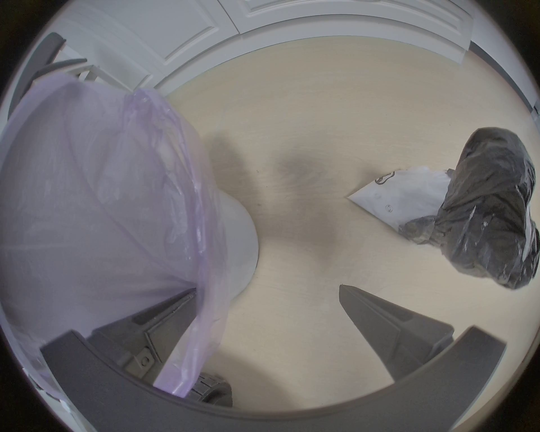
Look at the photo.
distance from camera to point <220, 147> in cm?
roughly 28.1 centimetres
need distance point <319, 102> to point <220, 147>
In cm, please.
roughly 21.6 centimetres
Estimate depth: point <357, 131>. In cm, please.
roughly 18.7 centimetres
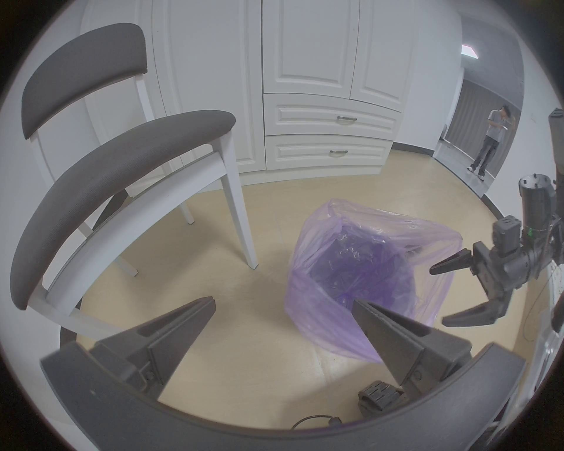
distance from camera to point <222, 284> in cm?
roughly 45.3 centimetres
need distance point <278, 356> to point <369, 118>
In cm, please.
roughly 105.2 centimetres
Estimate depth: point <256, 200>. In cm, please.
roughly 73.4 centimetres
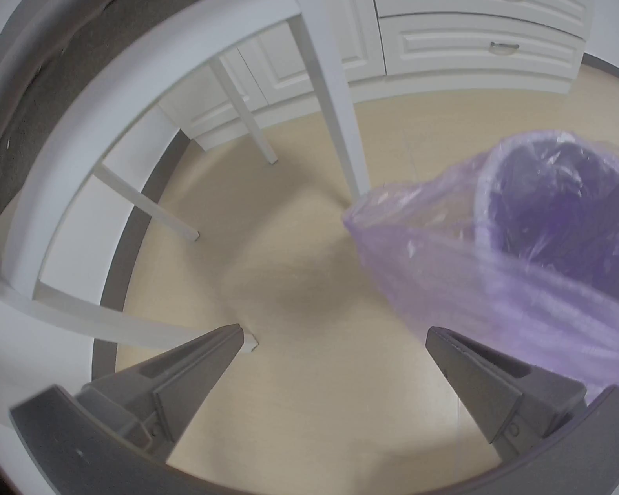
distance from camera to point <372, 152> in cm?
roughly 46.6 centimetres
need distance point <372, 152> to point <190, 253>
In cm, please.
roughly 57.9 centimetres
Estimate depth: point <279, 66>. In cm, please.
roughly 47.1 centimetres
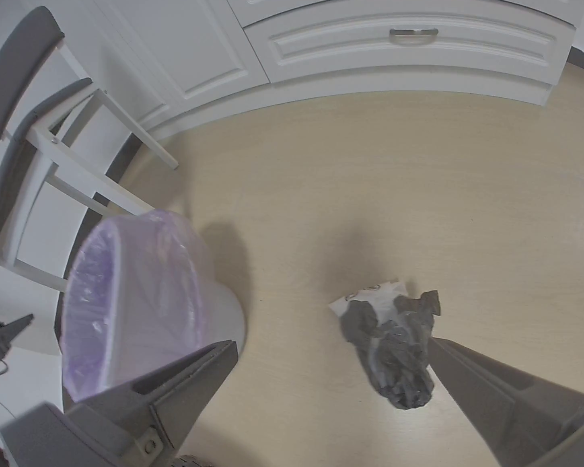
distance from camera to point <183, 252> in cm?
roughly 24.3 centimetres
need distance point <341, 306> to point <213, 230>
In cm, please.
roughly 34.6 centimetres
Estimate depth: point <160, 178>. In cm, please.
roughly 74.3 centimetres
